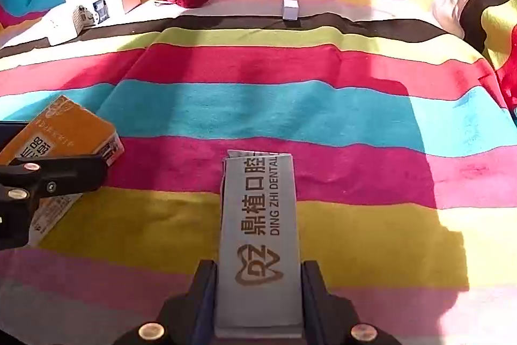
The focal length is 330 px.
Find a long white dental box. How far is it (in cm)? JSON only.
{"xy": [258, 239], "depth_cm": 12.2}
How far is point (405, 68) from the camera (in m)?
0.248
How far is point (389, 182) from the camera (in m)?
0.165
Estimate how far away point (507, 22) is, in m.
0.187
